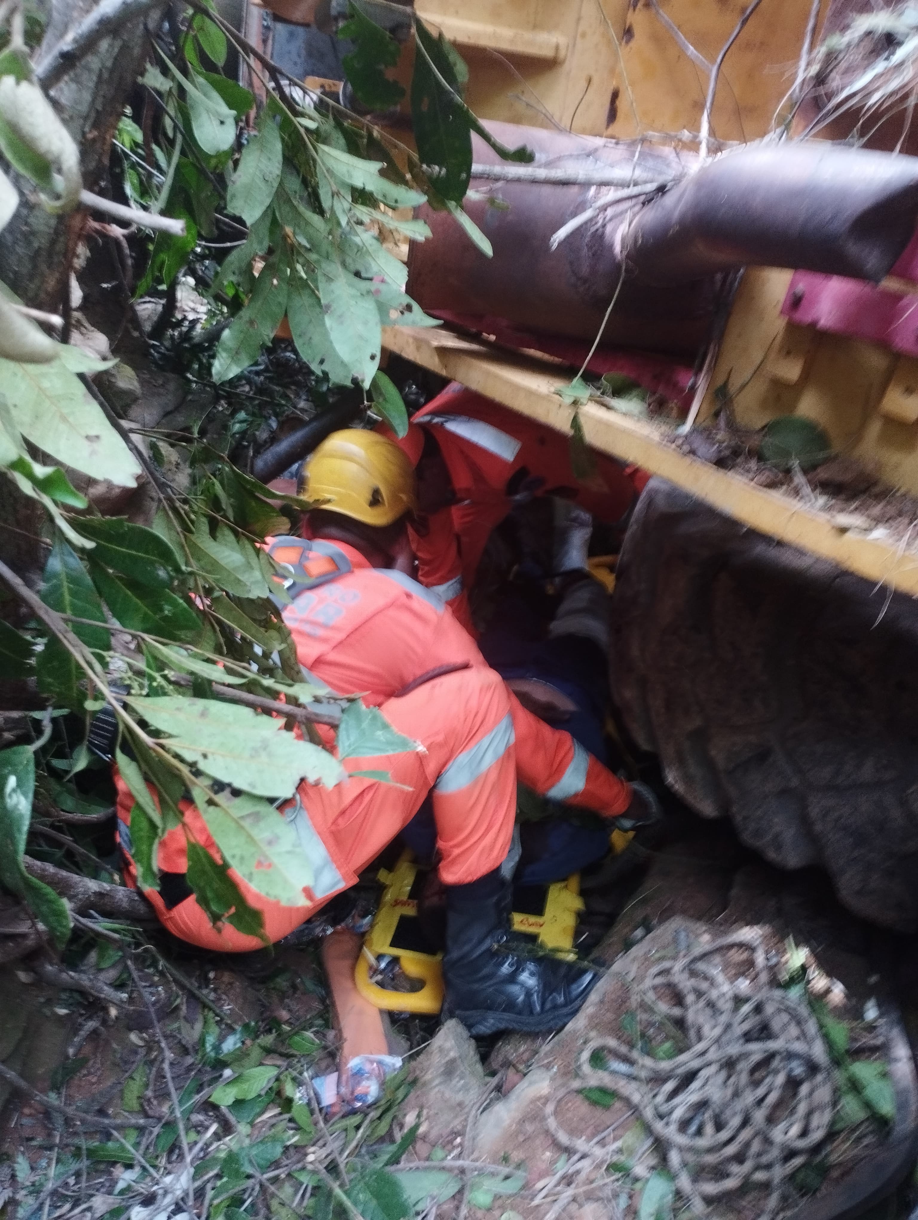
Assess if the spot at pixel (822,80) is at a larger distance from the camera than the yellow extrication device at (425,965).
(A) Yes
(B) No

B

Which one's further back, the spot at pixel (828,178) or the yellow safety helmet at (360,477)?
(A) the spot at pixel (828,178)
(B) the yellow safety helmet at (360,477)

B

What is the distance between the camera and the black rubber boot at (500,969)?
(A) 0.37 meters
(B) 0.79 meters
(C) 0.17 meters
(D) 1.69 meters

D

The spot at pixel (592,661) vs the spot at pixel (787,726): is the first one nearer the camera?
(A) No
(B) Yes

A

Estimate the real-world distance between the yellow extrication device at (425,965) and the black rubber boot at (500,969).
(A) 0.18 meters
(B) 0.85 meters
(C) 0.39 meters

A

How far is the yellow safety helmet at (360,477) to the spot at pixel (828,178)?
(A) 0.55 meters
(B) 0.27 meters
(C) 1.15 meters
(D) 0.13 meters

C

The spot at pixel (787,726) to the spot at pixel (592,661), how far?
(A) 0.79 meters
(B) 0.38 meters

A

